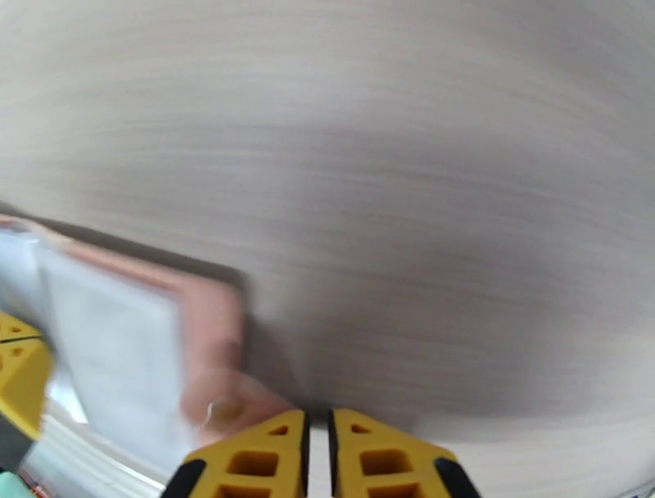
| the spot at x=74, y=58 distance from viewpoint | 6cm |
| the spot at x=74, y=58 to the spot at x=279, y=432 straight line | 12cm |
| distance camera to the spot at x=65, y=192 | 8cm |
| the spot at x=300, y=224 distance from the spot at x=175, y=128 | 4cm |
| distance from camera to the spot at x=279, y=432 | 8cm |
